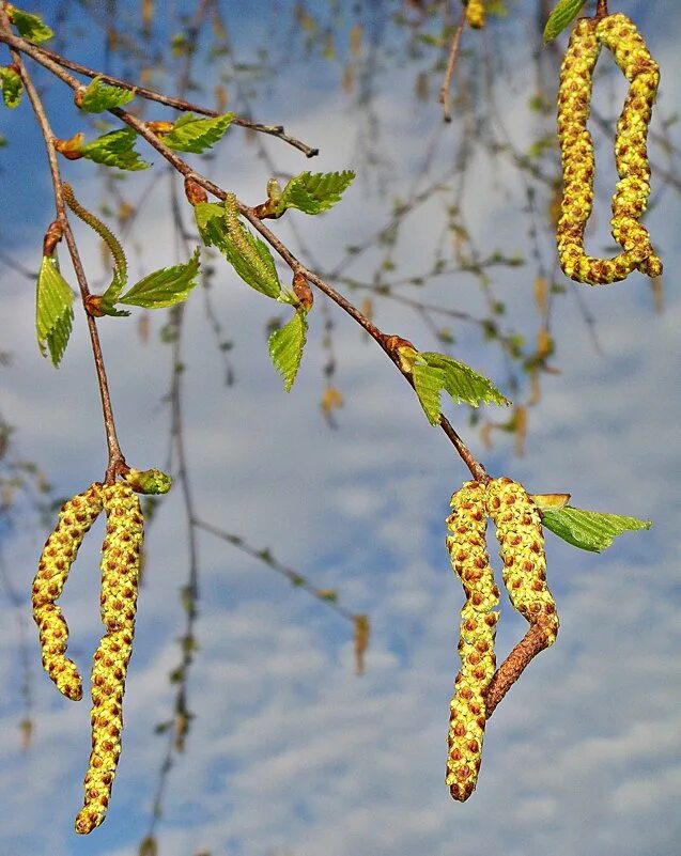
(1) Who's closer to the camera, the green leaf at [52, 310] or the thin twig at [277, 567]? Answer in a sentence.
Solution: That's the green leaf.
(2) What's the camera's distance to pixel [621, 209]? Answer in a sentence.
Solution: It's roughly 10.8 inches from the lens.
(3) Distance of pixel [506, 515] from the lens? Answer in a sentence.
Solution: Its depth is about 10.3 inches.
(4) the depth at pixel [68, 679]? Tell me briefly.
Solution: Somewhere near 10.8 inches.
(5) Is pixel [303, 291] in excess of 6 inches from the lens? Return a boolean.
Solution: true
